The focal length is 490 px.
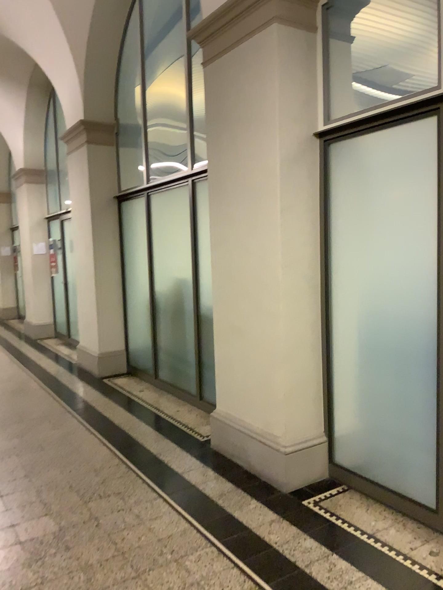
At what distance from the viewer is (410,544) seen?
7.97 ft

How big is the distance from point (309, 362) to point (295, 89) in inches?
65.7

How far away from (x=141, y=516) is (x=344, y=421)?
1.33m

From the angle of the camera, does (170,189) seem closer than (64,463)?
No

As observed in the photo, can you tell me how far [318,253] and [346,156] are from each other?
61 centimetres

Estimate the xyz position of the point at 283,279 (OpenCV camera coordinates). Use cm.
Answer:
(39, -6, 300)

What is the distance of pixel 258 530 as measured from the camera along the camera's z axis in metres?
2.60

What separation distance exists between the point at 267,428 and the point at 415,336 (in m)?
1.13

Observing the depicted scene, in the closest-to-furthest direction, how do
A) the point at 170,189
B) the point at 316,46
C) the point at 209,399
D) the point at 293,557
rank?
the point at 293,557 < the point at 316,46 < the point at 209,399 < the point at 170,189

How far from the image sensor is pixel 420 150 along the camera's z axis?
2.49m

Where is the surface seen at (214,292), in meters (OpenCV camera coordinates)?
(-0.04, 0.03, 3.59)

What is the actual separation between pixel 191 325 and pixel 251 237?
170 centimetres

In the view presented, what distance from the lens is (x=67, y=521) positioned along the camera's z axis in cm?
272

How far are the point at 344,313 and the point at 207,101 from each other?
174 centimetres

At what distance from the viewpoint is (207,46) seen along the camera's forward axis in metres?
3.53

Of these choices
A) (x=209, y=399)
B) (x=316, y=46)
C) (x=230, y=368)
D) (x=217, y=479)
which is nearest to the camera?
(x=316, y=46)

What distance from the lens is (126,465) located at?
3434 millimetres

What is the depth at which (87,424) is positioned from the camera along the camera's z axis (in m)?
4.29

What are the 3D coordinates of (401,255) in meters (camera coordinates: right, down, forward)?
(0.97, -0.18, 2.63)

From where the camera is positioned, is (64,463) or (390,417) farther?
(64,463)

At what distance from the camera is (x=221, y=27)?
3338 millimetres

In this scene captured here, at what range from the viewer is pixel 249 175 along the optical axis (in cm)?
313

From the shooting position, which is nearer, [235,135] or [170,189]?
[235,135]
